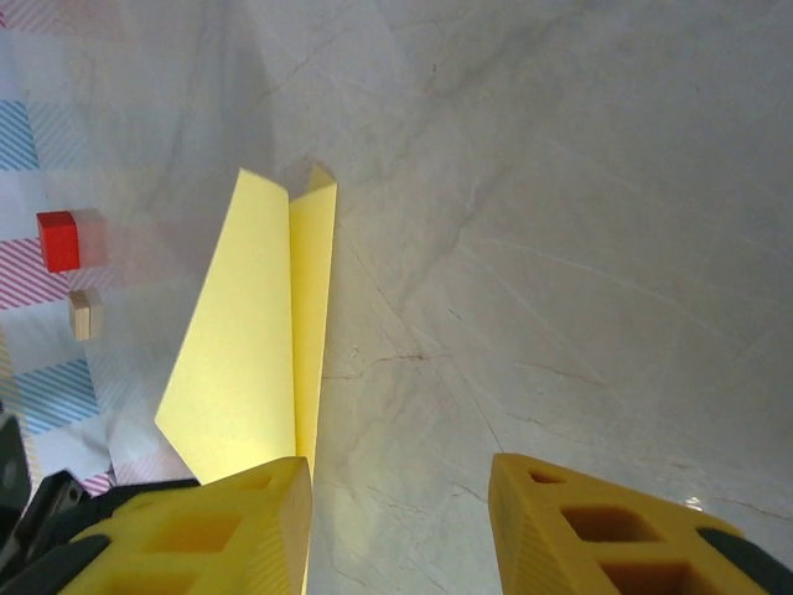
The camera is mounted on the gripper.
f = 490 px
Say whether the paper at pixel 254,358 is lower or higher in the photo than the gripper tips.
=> The paper at pixel 254,358 is higher in the photo.
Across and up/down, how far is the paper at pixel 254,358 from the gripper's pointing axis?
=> It's 2.1 inches to the left and 1.2 inches down in the gripper's frame.
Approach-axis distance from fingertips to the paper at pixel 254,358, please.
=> Approx. 3.5 inches.
